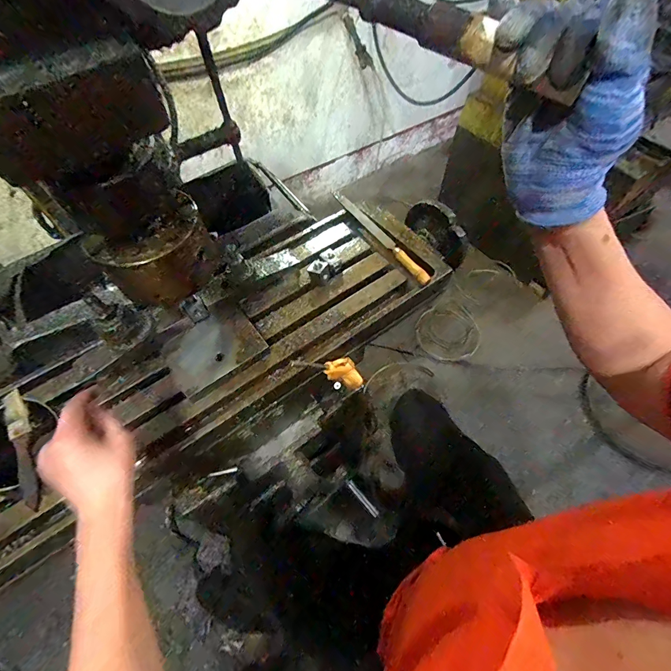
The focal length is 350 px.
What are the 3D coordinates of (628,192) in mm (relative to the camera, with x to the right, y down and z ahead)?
(305, -149, 365)

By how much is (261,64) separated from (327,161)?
1.994 feet

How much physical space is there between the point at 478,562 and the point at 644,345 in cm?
24.4

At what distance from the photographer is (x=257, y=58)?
4.417 ft

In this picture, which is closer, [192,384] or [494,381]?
[192,384]

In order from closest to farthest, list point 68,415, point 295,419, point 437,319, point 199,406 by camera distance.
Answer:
point 68,415, point 199,406, point 295,419, point 437,319

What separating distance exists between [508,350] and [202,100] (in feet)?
5.065

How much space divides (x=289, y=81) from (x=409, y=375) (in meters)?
1.326

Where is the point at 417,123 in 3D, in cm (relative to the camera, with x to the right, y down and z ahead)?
(47.2, -122.5, 202.2)

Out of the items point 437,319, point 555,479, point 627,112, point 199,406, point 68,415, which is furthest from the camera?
point 437,319

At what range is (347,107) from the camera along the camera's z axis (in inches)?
68.32

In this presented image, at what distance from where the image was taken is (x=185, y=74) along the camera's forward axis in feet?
4.219

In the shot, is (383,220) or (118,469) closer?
(118,469)

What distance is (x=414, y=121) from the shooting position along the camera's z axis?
1.997 m

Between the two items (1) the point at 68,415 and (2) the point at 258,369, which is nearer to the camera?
(1) the point at 68,415

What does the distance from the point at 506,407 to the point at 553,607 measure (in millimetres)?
1242

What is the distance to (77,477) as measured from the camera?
0.320m

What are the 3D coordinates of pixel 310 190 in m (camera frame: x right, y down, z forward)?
(-0.137, -0.812, 1.967)

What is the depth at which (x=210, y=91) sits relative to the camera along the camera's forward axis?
1.356 m

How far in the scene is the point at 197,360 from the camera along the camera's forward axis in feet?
1.607

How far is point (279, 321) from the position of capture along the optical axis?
0.548 m

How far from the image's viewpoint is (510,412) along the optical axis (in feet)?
4.304

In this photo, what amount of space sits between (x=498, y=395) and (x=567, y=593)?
1.249 m
